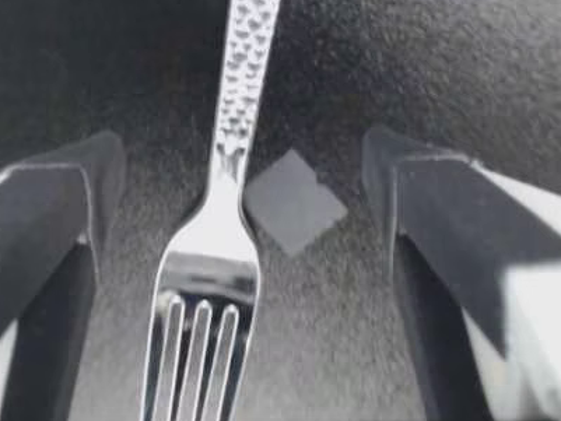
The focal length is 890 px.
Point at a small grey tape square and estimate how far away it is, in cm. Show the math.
Pixel: (294, 202)
Opposite edges: (261, 172), (319, 237)
Apparent size = √((319 − 261)² + (237 − 172)²) = 87 px
Real size ≈ 2.1 cm
Distance from the camera = focal length × real size ÷ apparent size = 890 × 2.1 ÷ 87 = 21.5 cm
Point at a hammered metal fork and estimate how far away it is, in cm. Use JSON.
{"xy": [253, 32], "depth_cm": 20.1}
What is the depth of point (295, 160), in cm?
21.1
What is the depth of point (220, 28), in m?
0.203
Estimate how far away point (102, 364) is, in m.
0.225
